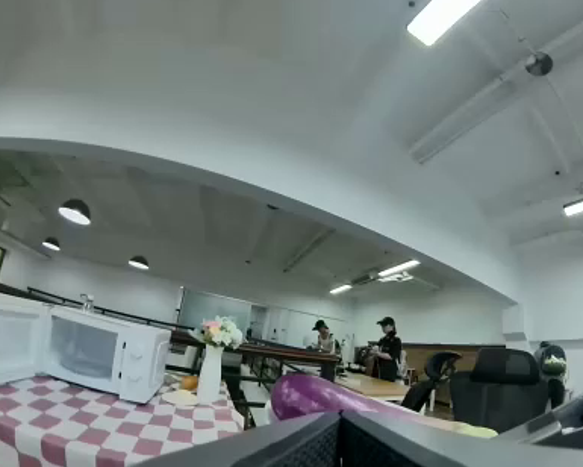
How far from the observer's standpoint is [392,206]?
7.329ft

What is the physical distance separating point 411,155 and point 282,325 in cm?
462.6

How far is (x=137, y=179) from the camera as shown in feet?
12.803

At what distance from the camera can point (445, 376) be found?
79.6 cm

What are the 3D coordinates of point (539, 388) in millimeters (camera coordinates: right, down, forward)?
(1102, 624, 488)

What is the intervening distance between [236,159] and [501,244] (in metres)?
3.934

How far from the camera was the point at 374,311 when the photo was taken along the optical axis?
17.168 feet

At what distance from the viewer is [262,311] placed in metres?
5.596

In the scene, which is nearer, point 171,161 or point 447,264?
point 171,161

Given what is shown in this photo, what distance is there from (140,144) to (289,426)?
7.125ft

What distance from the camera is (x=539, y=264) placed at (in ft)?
8.351

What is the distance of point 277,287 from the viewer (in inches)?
231.29

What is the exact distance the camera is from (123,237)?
5278 mm

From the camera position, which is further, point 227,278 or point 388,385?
point 227,278

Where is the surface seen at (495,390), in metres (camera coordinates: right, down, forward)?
(0.889, 0.643, 0.591)

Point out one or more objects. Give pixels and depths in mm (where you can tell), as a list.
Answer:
- eggplant (314, 398): 144 mm
- microwave (94, 354)

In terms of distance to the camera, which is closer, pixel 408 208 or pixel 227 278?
pixel 408 208

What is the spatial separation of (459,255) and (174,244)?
591.3 centimetres
